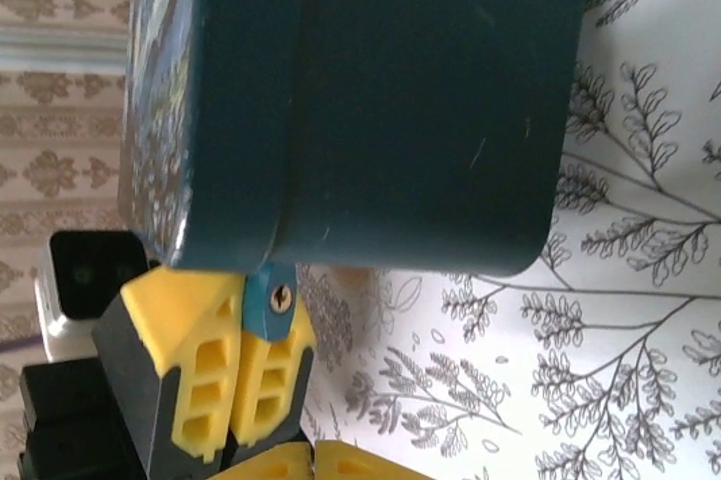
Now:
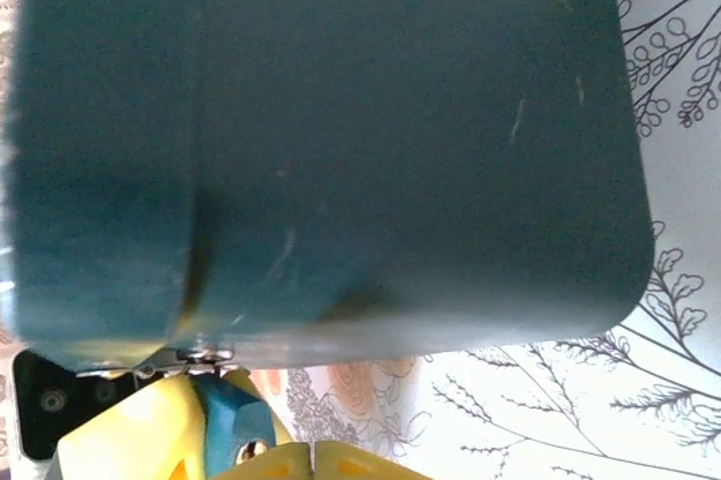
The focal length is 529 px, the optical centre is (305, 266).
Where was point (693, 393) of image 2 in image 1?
[653, 222]
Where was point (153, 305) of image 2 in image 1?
moved
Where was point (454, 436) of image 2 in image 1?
[440, 295]
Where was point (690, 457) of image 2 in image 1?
[641, 280]
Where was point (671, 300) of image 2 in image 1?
[648, 140]
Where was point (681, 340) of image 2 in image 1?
[651, 176]
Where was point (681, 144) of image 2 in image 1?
out of view
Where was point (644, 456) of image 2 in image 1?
[604, 286]
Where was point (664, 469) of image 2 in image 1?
[619, 295]
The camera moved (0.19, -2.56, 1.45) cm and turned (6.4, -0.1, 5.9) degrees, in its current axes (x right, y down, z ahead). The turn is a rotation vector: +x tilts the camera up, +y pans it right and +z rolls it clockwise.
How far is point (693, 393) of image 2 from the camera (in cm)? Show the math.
In image 1: (653, 222)
Lens distortion: small
With the camera's turn undone = (653, 222) rotated by (-6.4, 0.1, -5.9) degrees = (649, 246)
Parallax in y = 246 − 393 = -147 px
Pixels from centre = 246 − 266 = -20 px
Depth = (focal length × move down − pixels from centre × move ahead) / parallax = (529 × (-2.56) − (-20) × 1.45) / (-147) = (-1354.24 − (-29)) / (-147) = -1325.24 / (-147) = 9.0 cm
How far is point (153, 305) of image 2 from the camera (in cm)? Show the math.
In image 1: it moved, so can't triangulate
Estimated depth ≈ 5.0 cm
